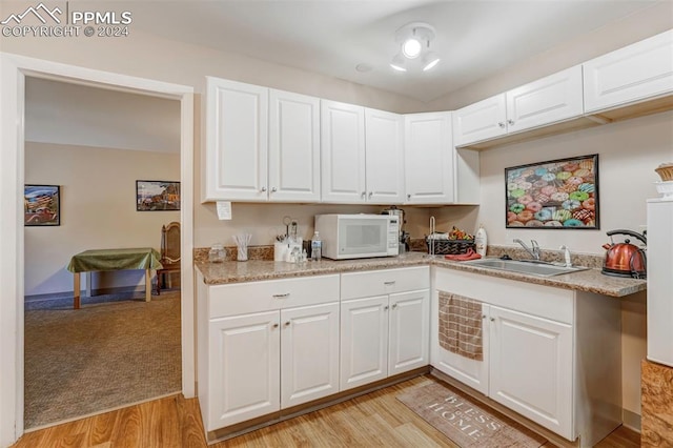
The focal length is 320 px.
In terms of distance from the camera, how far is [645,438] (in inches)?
57.1

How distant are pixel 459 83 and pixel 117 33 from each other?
2.63 m

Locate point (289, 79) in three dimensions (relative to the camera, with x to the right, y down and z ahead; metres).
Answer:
(-0.38, -1.18, 2.59)

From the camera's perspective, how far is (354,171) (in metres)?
2.53

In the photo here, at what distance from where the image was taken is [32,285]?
15.6 ft

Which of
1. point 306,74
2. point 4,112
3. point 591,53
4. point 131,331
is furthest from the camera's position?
point 131,331

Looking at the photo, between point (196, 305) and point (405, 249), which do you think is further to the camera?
point (405, 249)

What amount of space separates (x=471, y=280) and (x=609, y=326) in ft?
2.50

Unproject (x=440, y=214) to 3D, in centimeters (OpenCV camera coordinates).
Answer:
(104, -10, 319)

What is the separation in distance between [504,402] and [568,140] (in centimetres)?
179

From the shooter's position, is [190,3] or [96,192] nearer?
[190,3]

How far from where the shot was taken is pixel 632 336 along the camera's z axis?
187 cm

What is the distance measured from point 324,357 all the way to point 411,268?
882 mm

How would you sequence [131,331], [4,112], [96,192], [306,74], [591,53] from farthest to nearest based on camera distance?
[96,192], [131,331], [306,74], [591,53], [4,112]

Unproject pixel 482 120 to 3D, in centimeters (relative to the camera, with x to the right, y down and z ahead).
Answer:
(113, -80, 246)

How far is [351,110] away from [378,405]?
214 cm

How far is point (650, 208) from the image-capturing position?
145 cm

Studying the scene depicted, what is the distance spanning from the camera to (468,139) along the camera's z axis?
257 centimetres

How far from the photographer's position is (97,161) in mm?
5121

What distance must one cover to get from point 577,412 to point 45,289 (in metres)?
6.54

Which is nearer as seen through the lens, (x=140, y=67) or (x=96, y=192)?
(x=140, y=67)

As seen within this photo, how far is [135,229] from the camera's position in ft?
17.7

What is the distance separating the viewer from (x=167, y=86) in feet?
7.07
